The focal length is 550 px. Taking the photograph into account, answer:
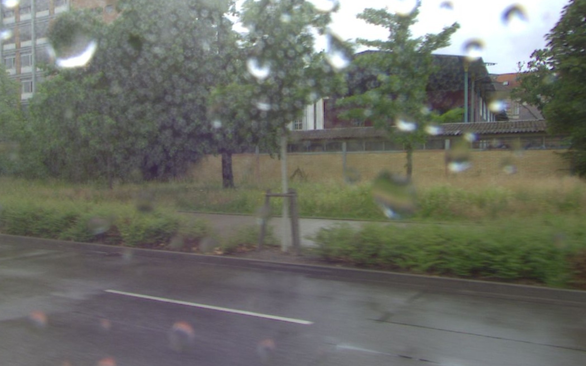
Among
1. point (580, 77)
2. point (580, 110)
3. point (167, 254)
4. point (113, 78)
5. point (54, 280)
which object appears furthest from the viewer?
point (113, 78)

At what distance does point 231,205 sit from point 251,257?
28.1 feet

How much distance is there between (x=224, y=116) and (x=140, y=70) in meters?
4.51

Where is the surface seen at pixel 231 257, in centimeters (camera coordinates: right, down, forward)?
(-117, 134, 1021)

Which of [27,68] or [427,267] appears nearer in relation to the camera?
[427,267]

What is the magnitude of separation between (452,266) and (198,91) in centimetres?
1506

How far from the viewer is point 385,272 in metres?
8.83

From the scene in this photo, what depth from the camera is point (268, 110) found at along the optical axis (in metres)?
10.2

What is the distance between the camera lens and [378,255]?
9.73 metres

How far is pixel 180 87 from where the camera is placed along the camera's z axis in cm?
2128

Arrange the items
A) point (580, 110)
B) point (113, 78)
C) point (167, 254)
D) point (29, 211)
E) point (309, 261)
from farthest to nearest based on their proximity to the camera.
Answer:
point (113, 78), point (580, 110), point (29, 211), point (167, 254), point (309, 261)

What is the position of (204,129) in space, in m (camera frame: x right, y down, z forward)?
(-3.52, -2.06, 21.54)

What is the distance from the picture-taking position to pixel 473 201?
16.2 metres

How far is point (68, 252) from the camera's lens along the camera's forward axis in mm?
12119

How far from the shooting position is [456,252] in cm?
870

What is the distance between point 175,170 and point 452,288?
28313 mm

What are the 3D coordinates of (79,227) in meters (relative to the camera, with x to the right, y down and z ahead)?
(-4.94, 1.00, 12.10)

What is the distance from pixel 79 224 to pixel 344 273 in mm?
6650

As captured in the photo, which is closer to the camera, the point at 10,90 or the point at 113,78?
the point at 113,78

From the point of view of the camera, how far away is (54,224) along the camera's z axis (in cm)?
1245

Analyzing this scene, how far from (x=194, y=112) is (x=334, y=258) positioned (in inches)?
533

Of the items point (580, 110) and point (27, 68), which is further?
point (27, 68)

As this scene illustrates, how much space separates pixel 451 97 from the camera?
52.3m
